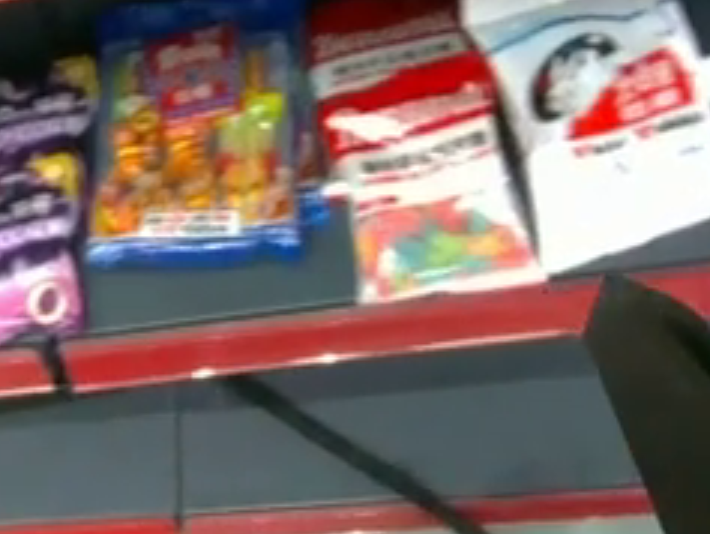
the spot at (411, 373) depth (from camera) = 43.4 inches
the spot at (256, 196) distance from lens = 28.5 inches
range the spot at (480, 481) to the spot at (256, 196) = 18.7 inches
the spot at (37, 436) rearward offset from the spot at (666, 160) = 15.0 inches
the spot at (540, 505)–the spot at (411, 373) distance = 7.4 inches
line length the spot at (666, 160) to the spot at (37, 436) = 29.0 inches
